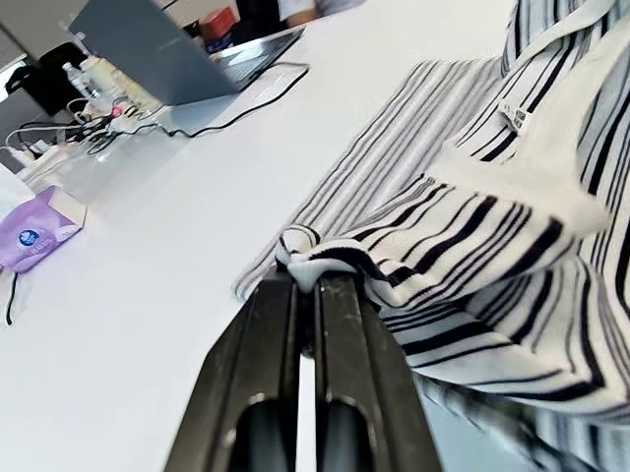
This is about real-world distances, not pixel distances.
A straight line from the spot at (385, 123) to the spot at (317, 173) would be 9 cm long.
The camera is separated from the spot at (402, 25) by 49 cm.
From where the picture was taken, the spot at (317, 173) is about 32 cm away.
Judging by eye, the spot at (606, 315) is 11 cm from the camera.
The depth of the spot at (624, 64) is 13 cm.
